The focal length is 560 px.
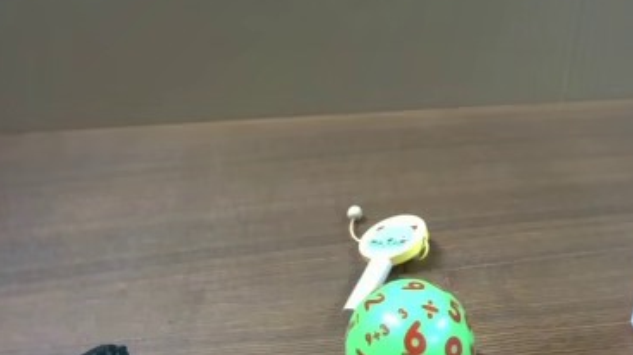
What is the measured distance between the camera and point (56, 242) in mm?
461

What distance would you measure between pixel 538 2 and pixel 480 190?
0.238 metres

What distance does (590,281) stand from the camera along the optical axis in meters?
0.353

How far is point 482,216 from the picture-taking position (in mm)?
433

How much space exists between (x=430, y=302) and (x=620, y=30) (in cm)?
47.4

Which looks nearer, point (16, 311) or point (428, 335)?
point (428, 335)

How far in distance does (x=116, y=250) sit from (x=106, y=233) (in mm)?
30

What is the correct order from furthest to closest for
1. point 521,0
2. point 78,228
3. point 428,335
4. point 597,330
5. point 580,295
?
1. point 521,0
2. point 78,228
3. point 580,295
4. point 597,330
5. point 428,335

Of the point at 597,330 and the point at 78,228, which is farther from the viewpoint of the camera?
the point at 78,228

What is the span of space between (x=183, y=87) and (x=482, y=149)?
32.1 cm

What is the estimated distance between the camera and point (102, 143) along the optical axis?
61.4cm

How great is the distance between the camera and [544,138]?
21.24 inches

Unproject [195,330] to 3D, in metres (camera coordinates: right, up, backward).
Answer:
(-0.072, -0.094, -0.359)

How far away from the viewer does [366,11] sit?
1.886 ft

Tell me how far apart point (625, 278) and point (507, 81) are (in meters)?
0.311

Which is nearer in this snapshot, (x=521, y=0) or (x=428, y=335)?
(x=428, y=335)

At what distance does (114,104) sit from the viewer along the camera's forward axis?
2.082 feet

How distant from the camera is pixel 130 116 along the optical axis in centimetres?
64.1

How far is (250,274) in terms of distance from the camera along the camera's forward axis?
1.315ft

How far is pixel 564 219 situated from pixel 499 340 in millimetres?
146

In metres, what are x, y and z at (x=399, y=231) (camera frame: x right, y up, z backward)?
(0.060, -0.039, -0.397)

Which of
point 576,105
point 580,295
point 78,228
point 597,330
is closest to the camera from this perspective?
point 597,330

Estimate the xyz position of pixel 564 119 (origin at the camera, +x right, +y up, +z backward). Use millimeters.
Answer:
(270, 63, -576)
